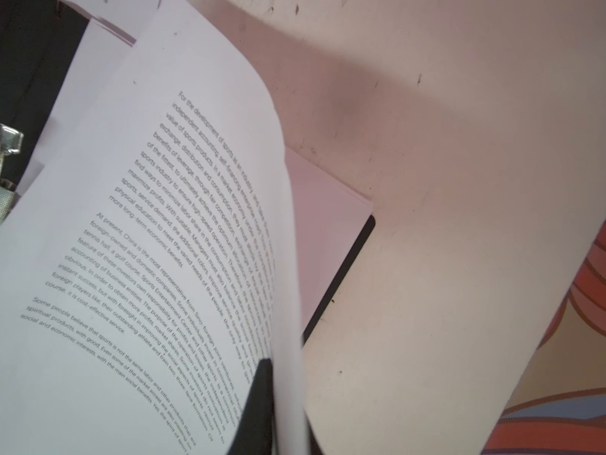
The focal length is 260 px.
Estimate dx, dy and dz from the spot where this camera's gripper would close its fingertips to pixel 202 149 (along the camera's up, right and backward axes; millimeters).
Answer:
(92, -44, -45)

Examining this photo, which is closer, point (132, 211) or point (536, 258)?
point (132, 211)

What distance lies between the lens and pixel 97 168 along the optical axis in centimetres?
13.6

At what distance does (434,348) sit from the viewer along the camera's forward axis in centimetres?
22.9

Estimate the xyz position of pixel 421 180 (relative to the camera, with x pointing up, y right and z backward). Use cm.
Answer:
(3.3, 8.7, -20.4)

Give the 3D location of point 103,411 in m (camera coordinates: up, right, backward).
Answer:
(-0.118, -0.136, -0.157)

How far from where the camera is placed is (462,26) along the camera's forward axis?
195 mm

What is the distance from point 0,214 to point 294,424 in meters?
0.203

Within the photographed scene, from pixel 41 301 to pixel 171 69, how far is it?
0.158 meters

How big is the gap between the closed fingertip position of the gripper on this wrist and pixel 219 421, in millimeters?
104

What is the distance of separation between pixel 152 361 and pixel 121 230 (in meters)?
0.082

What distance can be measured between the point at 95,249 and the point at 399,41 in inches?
9.35

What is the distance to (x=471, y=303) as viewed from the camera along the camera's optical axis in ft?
0.757

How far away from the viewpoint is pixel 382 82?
187 mm

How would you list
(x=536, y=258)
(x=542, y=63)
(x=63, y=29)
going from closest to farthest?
(x=63, y=29), (x=542, y=63), (x=536, y=258)

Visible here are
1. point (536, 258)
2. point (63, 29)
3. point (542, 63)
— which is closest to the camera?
point (63, 29)

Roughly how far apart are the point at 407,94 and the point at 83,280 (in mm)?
246

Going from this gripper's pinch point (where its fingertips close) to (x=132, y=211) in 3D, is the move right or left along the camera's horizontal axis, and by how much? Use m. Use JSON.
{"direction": "left", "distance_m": 0.088}

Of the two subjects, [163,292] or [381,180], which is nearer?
[163,292]

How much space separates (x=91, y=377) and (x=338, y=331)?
0.177 metres

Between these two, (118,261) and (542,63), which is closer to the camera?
(118,261)

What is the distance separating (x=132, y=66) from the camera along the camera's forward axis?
144 mm

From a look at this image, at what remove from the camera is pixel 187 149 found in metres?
0.138

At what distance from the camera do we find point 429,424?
9.41 inches

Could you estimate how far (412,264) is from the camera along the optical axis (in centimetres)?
21.2

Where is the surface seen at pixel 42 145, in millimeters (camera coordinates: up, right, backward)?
(48, -162, -138)

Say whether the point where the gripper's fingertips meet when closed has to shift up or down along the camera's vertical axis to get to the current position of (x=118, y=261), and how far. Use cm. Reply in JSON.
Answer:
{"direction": "up", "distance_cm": 3.1}
